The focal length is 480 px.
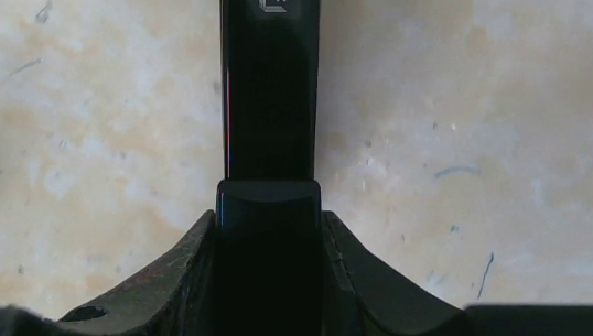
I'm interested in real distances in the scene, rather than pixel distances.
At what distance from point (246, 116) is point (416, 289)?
2.23 inches

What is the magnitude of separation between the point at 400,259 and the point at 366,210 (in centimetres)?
3.0

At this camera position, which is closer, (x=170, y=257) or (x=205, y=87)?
(x=170, y=257)

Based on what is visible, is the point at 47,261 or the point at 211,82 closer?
the point at 211,82

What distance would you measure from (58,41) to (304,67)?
13.5 centimetres

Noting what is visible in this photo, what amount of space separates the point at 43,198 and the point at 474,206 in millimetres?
200

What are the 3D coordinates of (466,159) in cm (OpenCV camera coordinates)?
(7.3, -0.4, 20.6)

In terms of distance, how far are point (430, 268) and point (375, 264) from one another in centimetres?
13.7

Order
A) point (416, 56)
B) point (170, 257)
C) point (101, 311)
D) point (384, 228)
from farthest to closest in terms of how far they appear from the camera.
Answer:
point (384, 228) > point (416, 56) > point (170, 257) > point (101, 311)

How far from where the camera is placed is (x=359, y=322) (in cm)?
7.7

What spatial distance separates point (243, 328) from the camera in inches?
4.53

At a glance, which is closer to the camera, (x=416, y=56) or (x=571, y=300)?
(x=416, y=56)

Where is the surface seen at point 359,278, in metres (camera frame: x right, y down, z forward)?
(0.012, 0.021, 0.091)

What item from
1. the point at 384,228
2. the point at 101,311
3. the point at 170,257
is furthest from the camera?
the point at 384,228

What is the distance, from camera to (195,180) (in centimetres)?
21.6

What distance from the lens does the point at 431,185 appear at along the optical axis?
0.692ft

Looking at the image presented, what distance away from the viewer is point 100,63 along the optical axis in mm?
200

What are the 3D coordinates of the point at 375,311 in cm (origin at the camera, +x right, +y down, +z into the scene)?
(1.2, 2.2, 7.4)

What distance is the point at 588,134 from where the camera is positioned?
0.654ft

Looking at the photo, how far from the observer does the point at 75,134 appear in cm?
21.2

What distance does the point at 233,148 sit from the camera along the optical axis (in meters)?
0.118

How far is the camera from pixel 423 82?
19.5cm

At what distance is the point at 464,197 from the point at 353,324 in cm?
14.5
